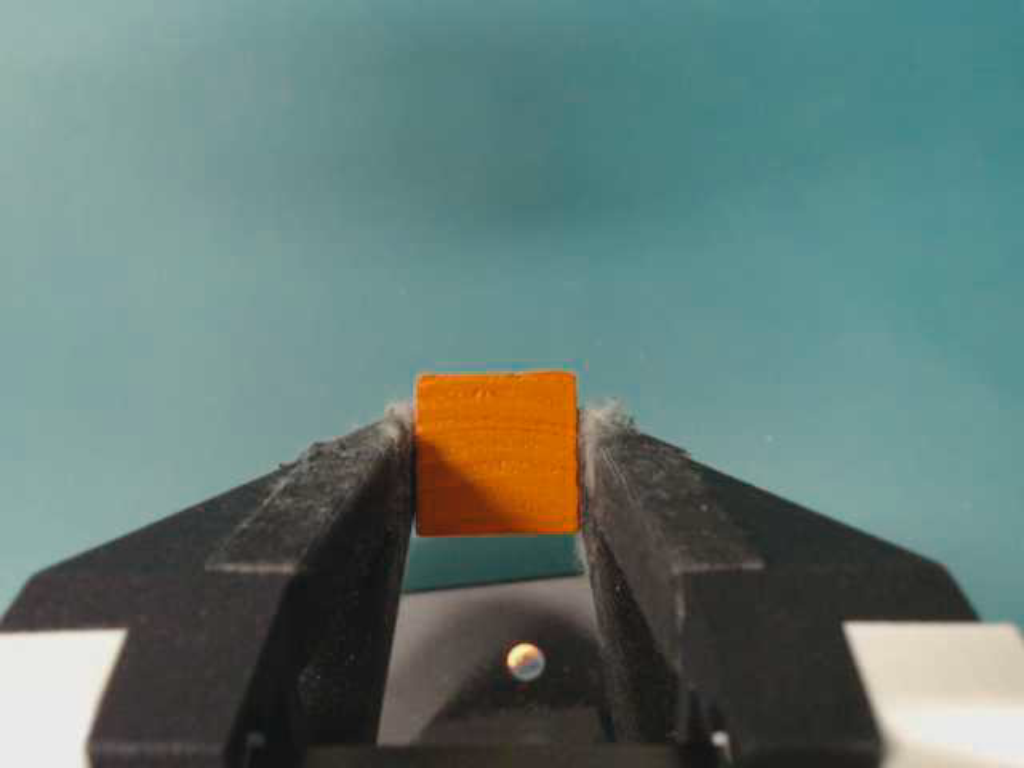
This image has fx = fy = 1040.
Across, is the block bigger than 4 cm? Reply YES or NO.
NO

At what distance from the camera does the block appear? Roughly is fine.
14 cm

